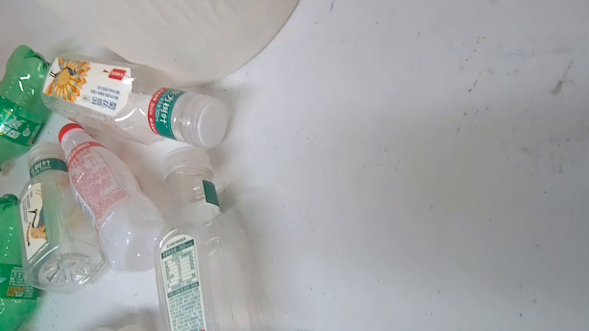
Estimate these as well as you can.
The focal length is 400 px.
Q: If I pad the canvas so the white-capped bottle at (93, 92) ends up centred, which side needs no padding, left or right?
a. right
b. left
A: a. right
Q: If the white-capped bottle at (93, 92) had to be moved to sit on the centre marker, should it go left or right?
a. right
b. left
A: a. right
